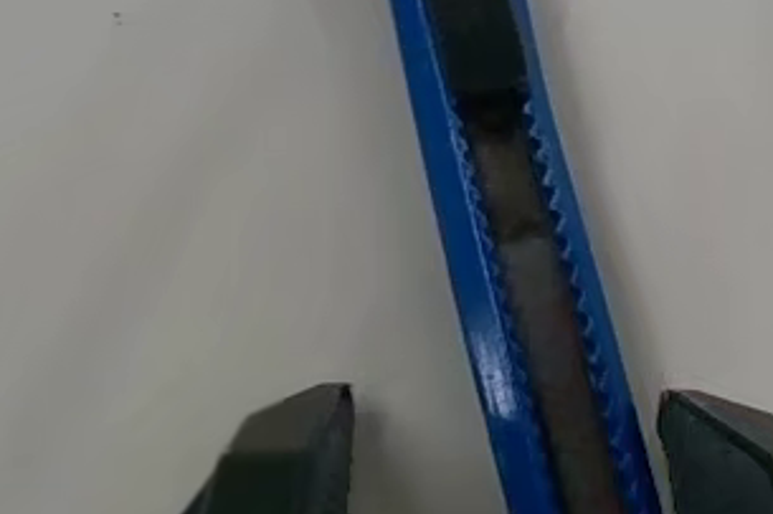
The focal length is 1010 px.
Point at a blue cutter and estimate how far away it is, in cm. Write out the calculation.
Position in the image: (543, 355)
Edge pixels: (475, 372), (612, 336)
Span in pixels = sqrt((612 - 475)^2 + (372 - 336)^2) = 142 px
Physical span: about 1.5 cm
Depth = focal length * physical span / span in pixels = 1010 * 1.5 / 142 = 10.7 cm
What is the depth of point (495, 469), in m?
0.10
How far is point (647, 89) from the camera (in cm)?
11.4
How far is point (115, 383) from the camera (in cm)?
10.4
